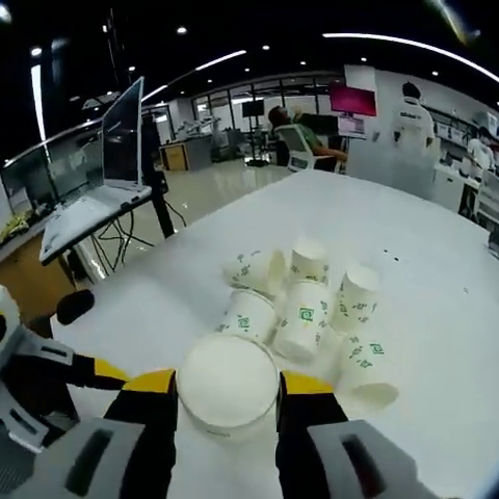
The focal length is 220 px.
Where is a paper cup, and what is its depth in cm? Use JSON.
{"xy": [251, 317], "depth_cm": 24.3}
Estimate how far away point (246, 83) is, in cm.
402.4
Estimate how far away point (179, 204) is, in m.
2.788
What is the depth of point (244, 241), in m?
0.489
